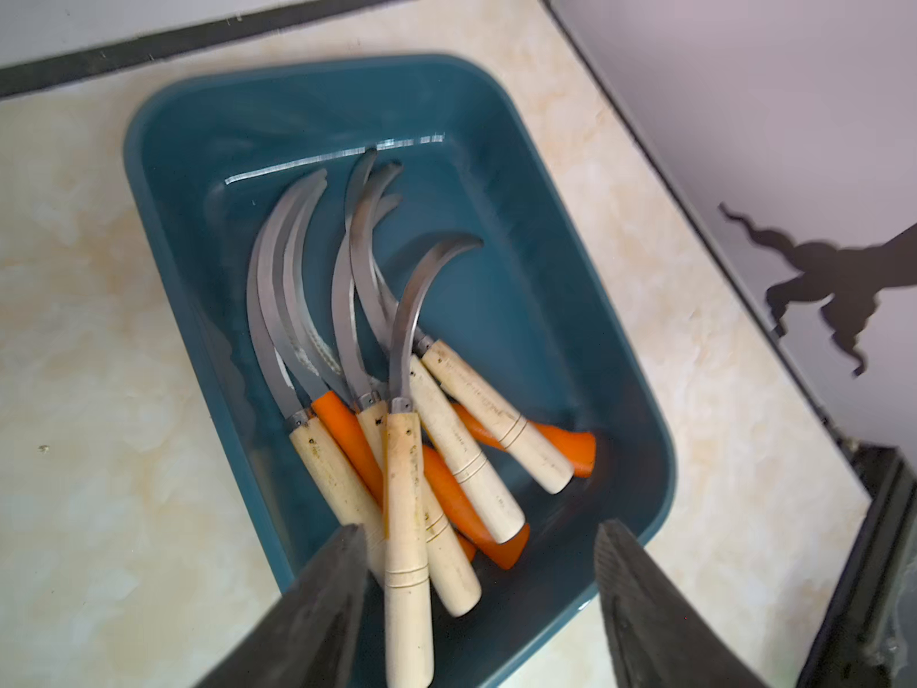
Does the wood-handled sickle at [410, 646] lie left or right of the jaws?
Left
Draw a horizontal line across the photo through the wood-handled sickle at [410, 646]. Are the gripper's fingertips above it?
Yes
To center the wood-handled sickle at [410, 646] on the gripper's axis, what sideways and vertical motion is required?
Left 0.032 meters, then down 0.120 meters
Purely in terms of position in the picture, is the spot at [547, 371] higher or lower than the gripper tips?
Higher
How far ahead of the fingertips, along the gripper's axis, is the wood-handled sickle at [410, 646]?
0.037 meters
